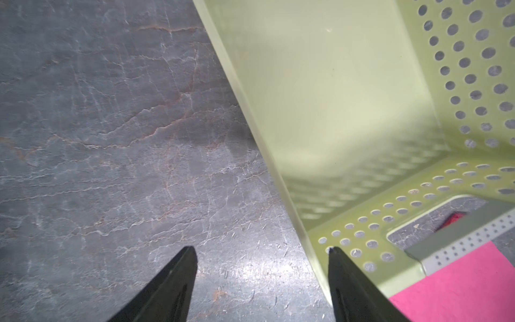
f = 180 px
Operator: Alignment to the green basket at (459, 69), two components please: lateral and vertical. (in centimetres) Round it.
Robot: right 18 cm / up 8 cm
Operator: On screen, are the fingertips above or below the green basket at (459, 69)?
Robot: below
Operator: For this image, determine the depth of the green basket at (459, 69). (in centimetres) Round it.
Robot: 16 cm
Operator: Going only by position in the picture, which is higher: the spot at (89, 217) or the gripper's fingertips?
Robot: the spot at (89, 217)
